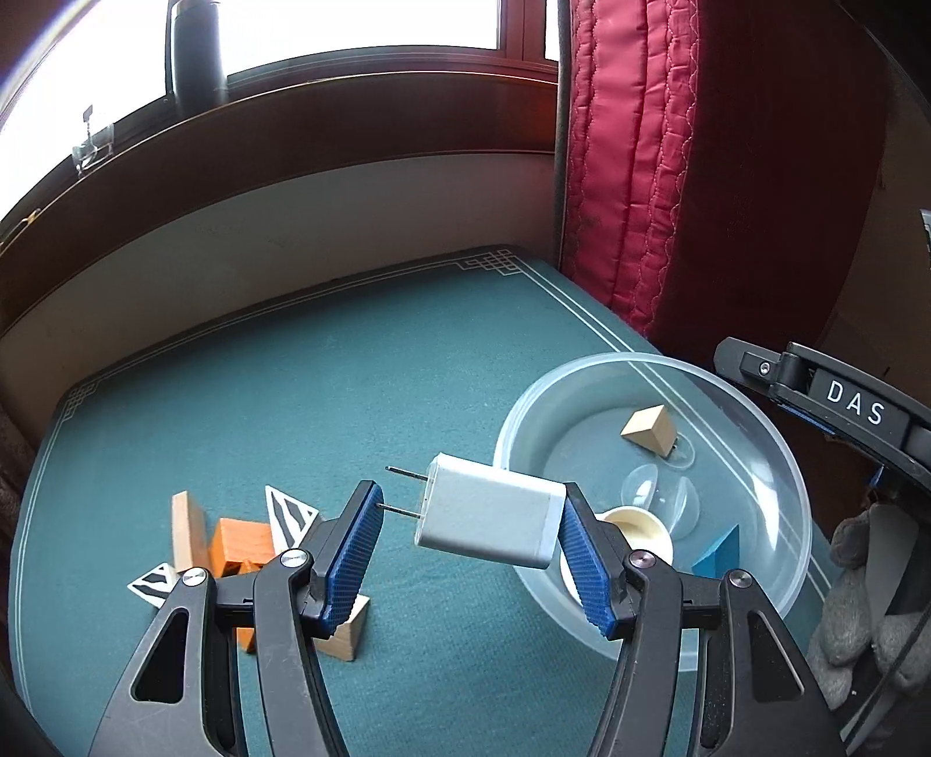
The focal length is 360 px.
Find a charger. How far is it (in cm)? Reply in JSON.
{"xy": [480, 510], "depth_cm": 10.2}
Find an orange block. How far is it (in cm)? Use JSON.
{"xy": [237, 543], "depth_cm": 16.2}
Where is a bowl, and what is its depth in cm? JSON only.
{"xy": [728, 471], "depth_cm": 21.4}
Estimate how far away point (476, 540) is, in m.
0.099
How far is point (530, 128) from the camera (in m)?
0.379
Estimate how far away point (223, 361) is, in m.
0.320
